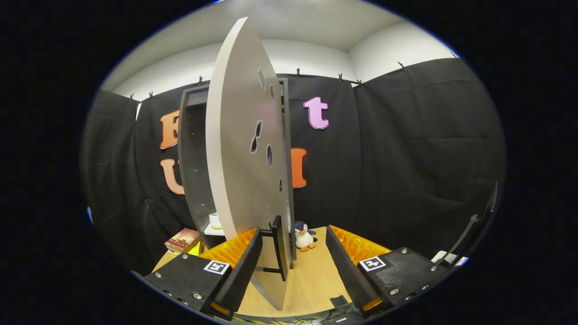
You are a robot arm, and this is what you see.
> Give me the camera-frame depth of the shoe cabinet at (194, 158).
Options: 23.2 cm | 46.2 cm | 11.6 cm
46.2 cm
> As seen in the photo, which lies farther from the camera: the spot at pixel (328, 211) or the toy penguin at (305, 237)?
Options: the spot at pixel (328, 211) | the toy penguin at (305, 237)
the spot at pixel (328, 211)
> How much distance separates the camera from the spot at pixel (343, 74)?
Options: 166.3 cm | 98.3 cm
98.3 cm
